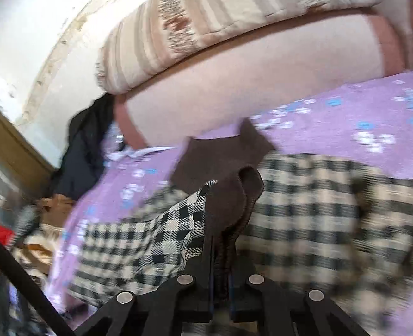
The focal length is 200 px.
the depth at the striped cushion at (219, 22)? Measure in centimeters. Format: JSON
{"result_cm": 29.1}
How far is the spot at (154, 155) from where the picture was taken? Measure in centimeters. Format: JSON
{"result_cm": 47.4}
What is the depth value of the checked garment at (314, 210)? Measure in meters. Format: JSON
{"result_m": 0.163}
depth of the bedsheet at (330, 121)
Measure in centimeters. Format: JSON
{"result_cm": 24.4}
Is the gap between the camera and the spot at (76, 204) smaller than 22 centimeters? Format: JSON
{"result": false}
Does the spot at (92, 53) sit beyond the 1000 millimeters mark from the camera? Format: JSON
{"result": false}
